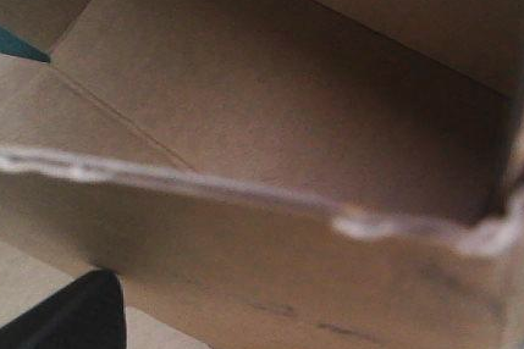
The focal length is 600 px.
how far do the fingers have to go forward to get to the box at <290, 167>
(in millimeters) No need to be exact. 139
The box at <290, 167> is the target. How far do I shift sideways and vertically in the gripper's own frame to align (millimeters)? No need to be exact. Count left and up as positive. (19, -23)
